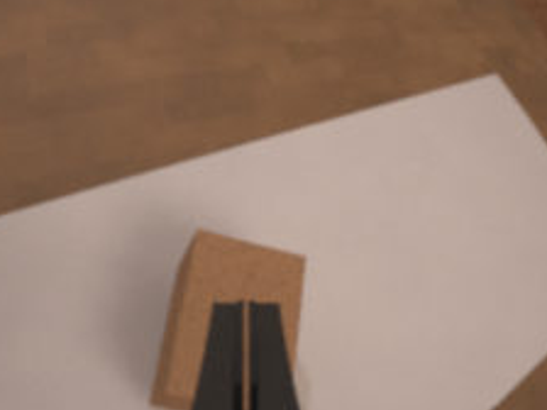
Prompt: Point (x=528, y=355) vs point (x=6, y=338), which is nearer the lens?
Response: Should be point (x=6, y=338).

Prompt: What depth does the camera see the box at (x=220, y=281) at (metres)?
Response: I'd estimate 0.221 metres.

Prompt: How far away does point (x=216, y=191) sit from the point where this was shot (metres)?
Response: I'd estimate 0.302 metres.

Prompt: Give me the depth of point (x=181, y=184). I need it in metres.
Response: That's 0.296 metres.

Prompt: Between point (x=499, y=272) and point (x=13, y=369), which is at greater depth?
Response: Point (x=499, y=272) is the farther one.

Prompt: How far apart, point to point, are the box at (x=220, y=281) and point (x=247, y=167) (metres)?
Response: Straight line: 0.112 metres.

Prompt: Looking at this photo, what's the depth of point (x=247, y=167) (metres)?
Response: Close to 0.317 metres.

